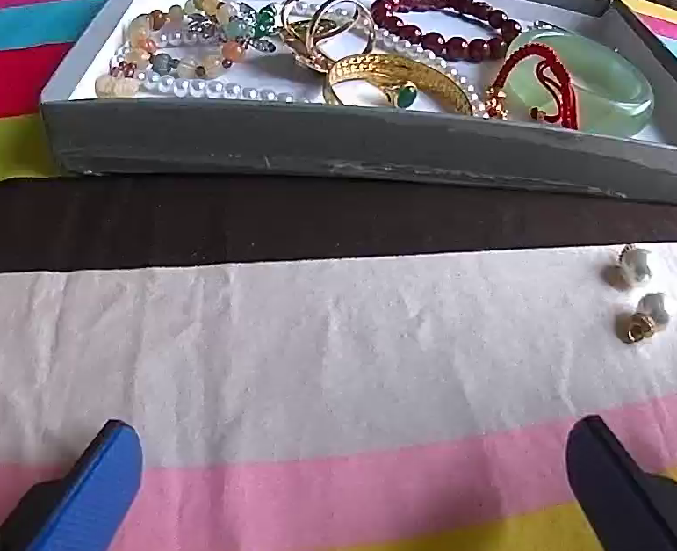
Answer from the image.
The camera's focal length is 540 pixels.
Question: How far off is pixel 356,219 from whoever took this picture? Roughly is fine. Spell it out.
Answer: eighteen centimetres

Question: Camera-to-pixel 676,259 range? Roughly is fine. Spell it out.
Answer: eighteen centimetres

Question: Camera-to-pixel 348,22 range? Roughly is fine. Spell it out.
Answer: twenty-six centimetres

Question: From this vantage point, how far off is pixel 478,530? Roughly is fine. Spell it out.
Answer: twelve centimetres

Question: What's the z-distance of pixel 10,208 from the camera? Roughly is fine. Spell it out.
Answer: seventeen centimetres

